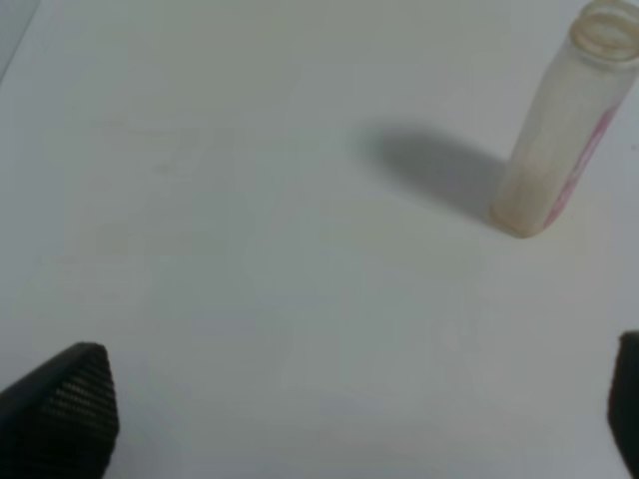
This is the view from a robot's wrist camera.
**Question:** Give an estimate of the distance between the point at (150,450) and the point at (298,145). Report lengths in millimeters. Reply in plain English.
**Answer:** The point at (150,450) and the point at (298,145) sit about 252 mm from each other.

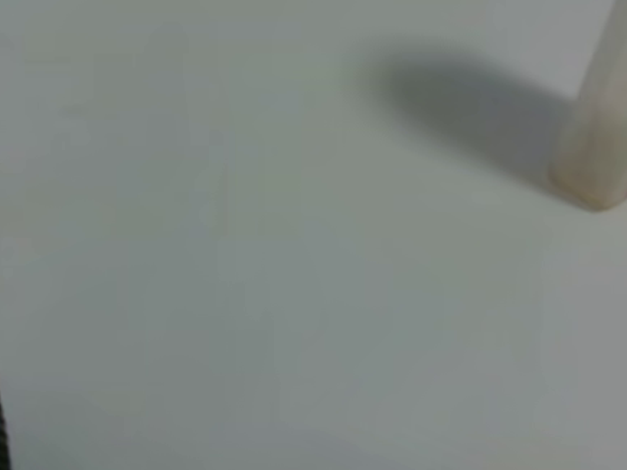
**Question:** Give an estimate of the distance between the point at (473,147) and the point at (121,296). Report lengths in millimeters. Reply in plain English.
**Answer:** The point at (473,147) and the point at (121,296) sit about 193 mm from each other.

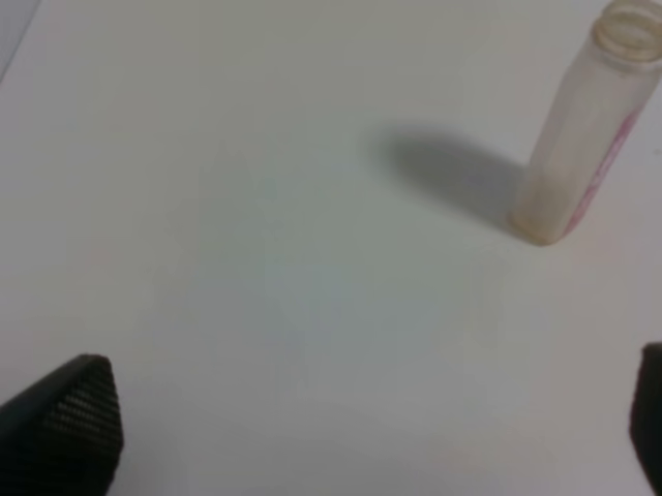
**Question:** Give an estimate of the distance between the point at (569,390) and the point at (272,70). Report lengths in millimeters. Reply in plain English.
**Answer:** The point at (569,390) and the point at (272,70) sit about 342 mm from each other.

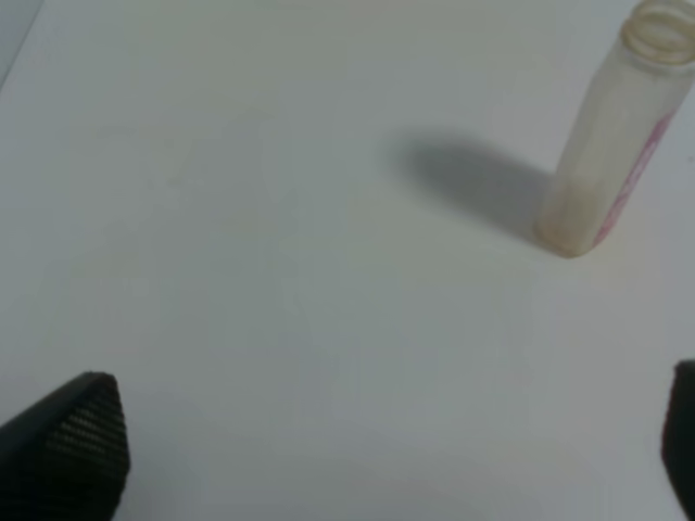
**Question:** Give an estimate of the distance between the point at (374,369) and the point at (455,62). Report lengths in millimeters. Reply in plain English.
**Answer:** The point at (374,369) and the point at (455,62) sit about 293 mm from each other.

